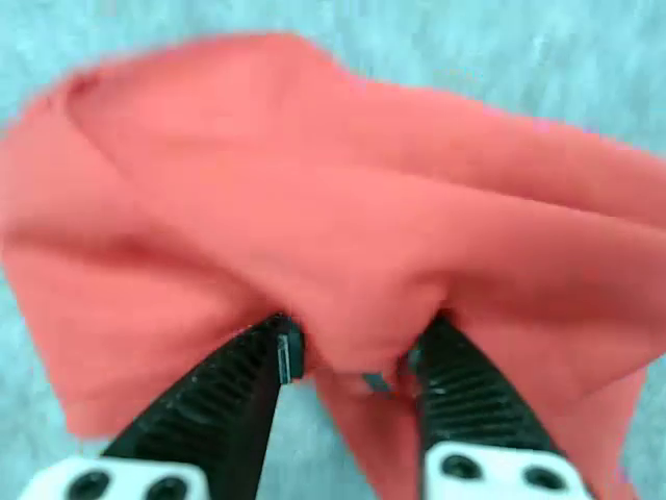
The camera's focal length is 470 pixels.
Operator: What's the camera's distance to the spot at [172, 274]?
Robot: The depth of the spot at [172, 274] is 136 millimetres.
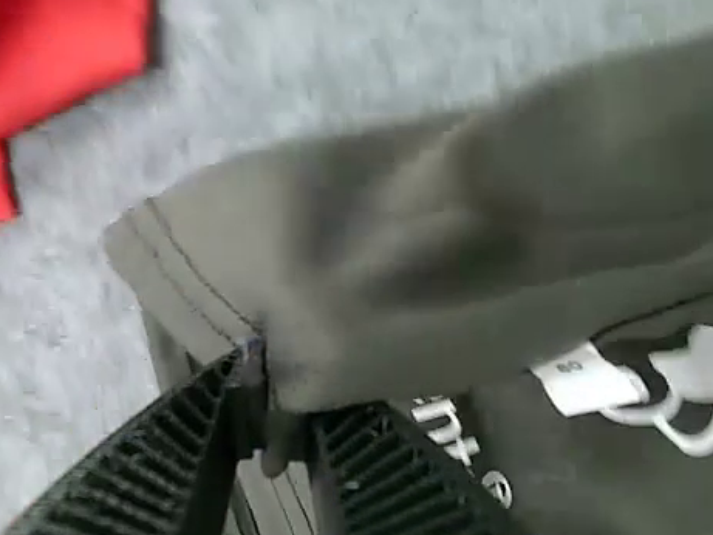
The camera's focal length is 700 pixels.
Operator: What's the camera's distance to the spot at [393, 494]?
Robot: The depth of the spot at [393, 494] is 94 millimetres.
